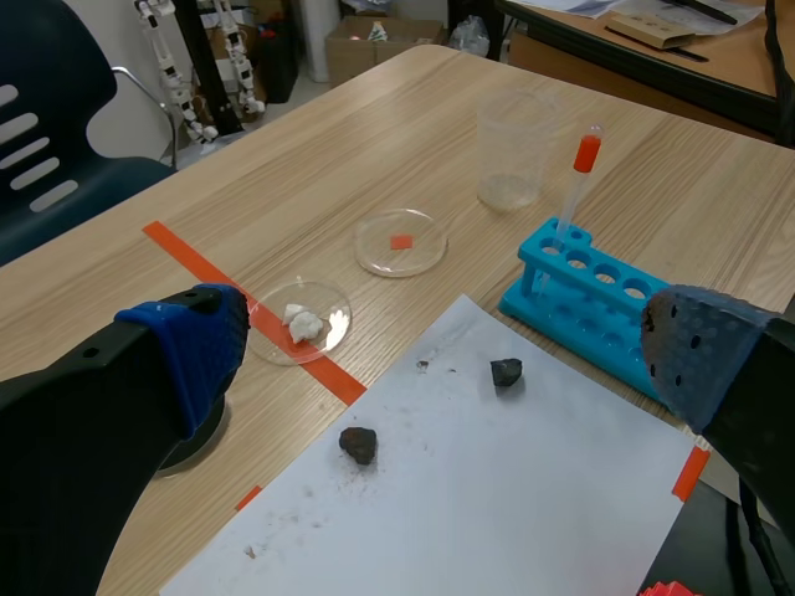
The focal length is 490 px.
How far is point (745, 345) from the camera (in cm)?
8.2
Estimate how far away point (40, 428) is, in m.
0.062
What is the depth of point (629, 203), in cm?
50.1
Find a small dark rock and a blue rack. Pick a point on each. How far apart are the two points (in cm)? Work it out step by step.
Small dark rock: at (357, 441), depth: about 32.9 cm
Blue rack: at (594, 323), depth: about 38.5 cm
Gap across the image: about 19.8 cm
Depth gap = 38.5 - 32.9 = 5.6 cm
Straight-line distance = sqrt(gap across the image^2 + depth gap^2) = sqrt(19.8^2 + 5.6^2) = 20.6 cm
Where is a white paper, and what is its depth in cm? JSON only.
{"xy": [526, 489], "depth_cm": 31.8}
